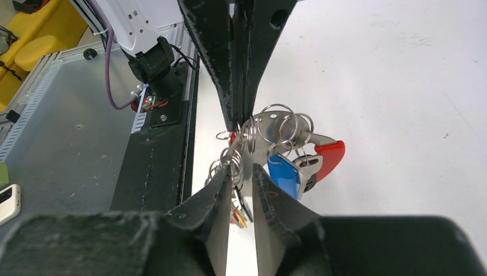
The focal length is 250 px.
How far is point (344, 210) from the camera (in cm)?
34.5
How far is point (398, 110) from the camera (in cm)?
41.3
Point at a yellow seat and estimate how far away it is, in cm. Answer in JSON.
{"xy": [45, 45], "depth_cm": 204.9}
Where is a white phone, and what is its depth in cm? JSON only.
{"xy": [11, 192], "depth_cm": 50.8}
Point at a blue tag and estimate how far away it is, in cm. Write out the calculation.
Position in the image: (285, 176)
Edges: (269, 159), (298, 187)
Span in pixels = sqrt((298 - 269)^2 + (187 - 159)^2) = 40 px
Actual span: about 2.7 cm
Distance from the camera = focal length * actual span / span in pixels = 250 * 2.7 / 40 = 16.9 cm
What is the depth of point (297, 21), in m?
0.621
